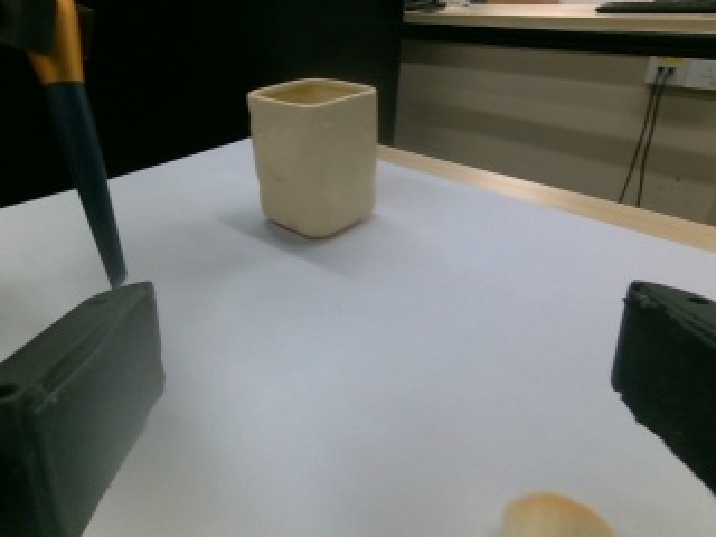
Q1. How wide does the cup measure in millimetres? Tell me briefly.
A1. It's about 95mm across.

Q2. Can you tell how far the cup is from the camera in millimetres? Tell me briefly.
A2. 340mm, roughly.

